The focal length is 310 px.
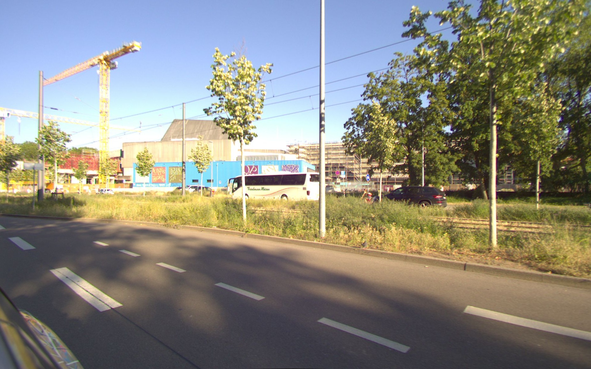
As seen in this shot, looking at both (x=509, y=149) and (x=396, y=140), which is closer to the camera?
(x=396, y=140)

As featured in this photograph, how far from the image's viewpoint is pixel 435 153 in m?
28.0

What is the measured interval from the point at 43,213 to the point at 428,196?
22085mm

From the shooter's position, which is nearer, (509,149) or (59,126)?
(59,126)

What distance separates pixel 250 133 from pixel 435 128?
23.0 meters

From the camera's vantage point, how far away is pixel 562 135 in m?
13.1

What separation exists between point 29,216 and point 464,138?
3974 centimetres

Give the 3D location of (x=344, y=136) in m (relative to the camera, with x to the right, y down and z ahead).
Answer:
(5.64, -4.80, 32.31)

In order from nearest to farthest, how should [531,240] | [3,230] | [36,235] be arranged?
[531,240], [36,235], [3,230]

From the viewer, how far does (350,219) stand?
29.6 ft

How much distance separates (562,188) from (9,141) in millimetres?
51224

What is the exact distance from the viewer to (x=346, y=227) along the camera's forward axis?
8.39 m

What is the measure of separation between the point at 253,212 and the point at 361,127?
83.0ft

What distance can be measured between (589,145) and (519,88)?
105 ft

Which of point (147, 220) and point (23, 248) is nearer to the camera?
point (23, 248)

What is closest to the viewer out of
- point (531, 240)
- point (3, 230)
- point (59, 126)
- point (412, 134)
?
point (531, 240)

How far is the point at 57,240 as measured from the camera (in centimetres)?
916

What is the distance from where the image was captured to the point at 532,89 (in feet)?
17.1

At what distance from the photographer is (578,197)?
89.1 ft

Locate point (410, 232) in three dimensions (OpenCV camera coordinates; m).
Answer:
(2.82, 1.12, 7.24)

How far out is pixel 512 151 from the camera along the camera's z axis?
1264 inches

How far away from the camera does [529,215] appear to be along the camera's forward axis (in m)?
11.9

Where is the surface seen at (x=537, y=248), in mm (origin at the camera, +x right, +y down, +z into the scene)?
(4258, 1097, 5311)
